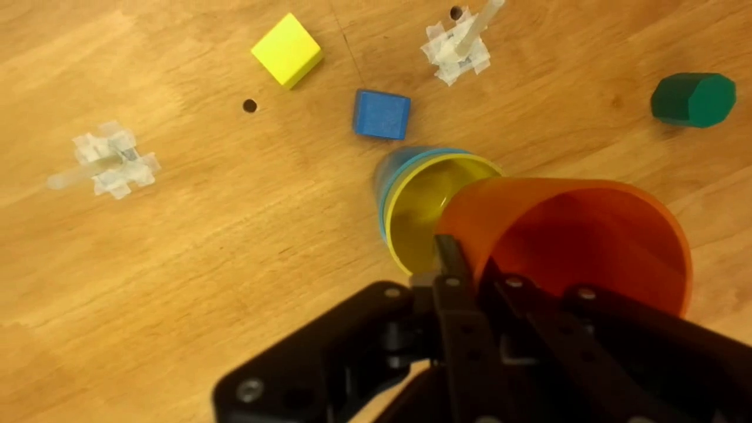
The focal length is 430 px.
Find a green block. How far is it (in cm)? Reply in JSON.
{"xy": [693, 98], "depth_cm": 31.8}
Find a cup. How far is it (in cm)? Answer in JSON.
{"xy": [570, 232], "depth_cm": 19.2}
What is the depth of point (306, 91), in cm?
30.8
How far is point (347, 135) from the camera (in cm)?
32.2
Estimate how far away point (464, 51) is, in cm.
30.7
